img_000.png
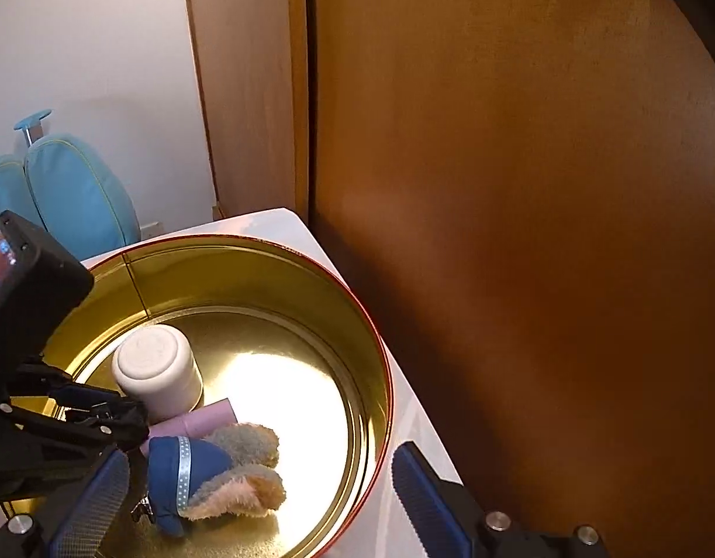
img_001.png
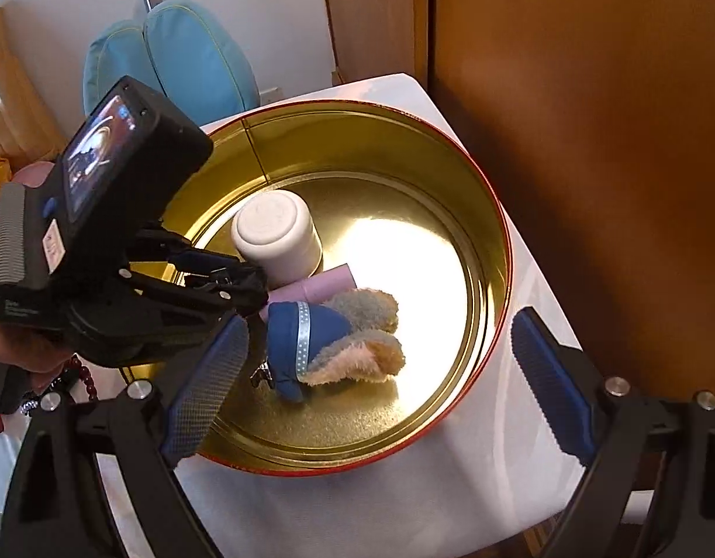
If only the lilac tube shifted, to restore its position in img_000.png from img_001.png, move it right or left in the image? Left.
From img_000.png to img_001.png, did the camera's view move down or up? Down.
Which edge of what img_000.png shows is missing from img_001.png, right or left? Right.
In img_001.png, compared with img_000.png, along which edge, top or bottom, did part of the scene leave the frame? Top.
